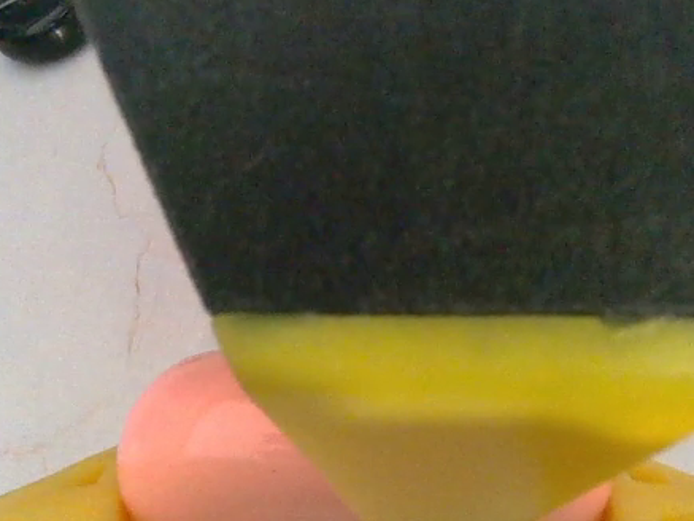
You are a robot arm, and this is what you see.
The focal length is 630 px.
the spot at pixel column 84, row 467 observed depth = 0.08 m
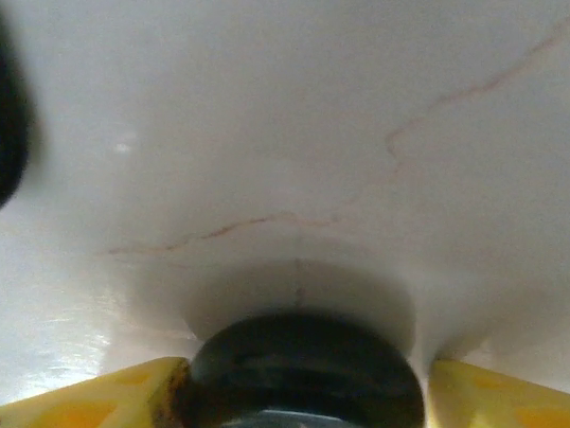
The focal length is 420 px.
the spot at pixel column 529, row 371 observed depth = 0.08 m
